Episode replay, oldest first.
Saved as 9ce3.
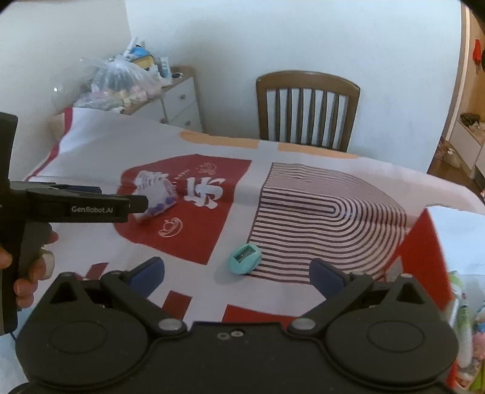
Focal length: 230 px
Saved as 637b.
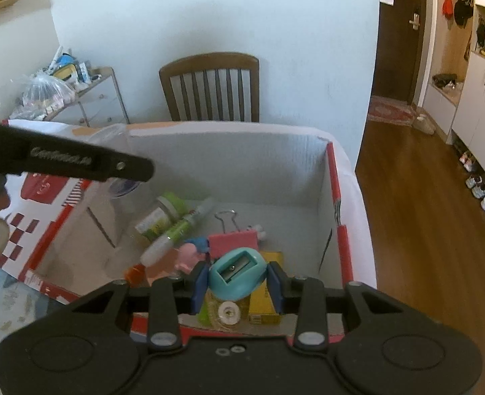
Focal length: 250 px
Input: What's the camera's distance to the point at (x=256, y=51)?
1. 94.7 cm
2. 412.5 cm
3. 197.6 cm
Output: 1. 94.7 cm
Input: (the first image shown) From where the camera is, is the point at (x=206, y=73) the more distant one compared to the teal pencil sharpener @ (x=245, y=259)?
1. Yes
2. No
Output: 1. Yes
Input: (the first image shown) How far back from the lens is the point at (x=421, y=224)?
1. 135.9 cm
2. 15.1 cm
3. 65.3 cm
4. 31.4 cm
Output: 2. 15.1 cm
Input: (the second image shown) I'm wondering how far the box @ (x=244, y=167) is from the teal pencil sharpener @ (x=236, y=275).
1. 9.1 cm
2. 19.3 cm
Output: 2. 19.3 cm
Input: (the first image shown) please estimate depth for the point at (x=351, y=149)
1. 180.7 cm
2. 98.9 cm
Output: 2. 98.9 cm
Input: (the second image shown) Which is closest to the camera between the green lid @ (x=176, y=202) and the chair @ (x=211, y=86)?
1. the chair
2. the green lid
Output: 2. the green lid
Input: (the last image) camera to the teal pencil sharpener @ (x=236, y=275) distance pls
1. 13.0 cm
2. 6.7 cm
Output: 1. 13.0 cm
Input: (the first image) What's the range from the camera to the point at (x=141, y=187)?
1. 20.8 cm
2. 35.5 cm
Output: 2. 35.5 cm
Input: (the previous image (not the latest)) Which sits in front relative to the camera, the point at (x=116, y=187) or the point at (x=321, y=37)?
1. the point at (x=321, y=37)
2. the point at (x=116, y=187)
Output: 2. the point at (x=116, y=187)
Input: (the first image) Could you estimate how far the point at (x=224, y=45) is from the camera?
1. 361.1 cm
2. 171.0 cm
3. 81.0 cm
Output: 3. 81.0 cm
